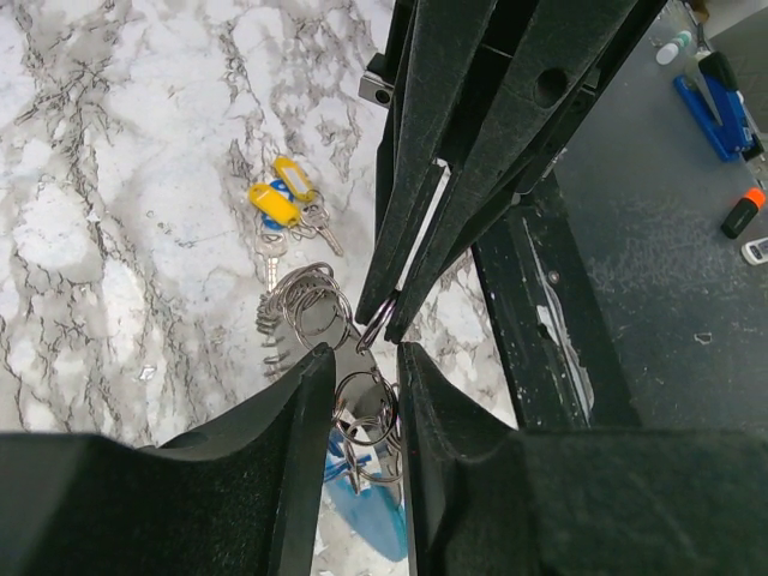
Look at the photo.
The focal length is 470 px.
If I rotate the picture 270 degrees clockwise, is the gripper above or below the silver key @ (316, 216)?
above
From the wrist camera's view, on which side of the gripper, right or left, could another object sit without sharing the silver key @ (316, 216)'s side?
right
